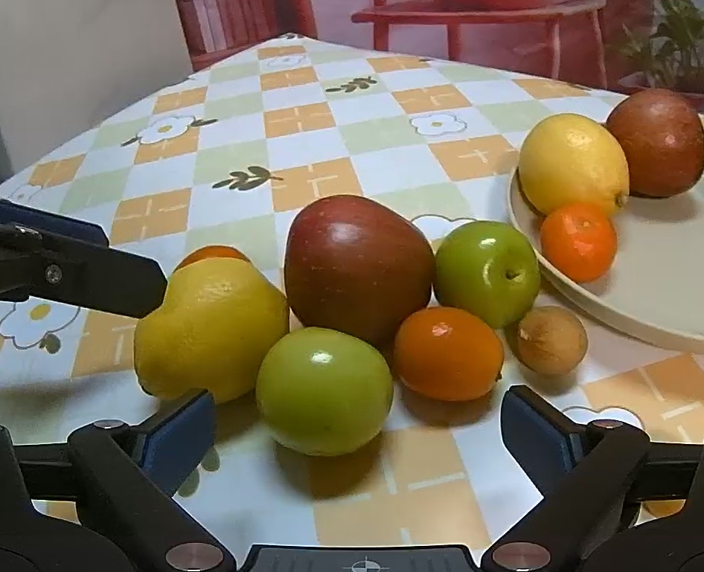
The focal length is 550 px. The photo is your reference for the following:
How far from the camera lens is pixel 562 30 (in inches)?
34.12

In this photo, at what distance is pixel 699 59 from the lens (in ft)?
2.972

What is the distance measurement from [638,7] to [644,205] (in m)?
0.821

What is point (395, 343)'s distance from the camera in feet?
0.684

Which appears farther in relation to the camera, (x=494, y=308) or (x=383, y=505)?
(x=494, y=308)

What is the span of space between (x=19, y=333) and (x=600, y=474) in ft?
0.987

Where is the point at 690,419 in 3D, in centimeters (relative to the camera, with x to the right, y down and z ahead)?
(13.1, 5.3, 18.3)

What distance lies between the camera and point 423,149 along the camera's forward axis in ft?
1.214

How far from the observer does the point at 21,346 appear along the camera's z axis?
0.872 ft

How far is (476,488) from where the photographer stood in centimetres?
18.2

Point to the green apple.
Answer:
(323, 389)

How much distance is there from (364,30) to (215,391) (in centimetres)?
79.8

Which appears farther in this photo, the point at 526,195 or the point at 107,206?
the point at 107,206

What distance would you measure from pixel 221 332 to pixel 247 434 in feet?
0.151

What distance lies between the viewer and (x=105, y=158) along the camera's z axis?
1.418 feet

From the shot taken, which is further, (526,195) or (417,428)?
(526,195)

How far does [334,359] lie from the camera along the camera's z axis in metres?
0.178

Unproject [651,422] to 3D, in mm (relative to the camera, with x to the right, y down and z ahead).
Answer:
(114, 53, 186)
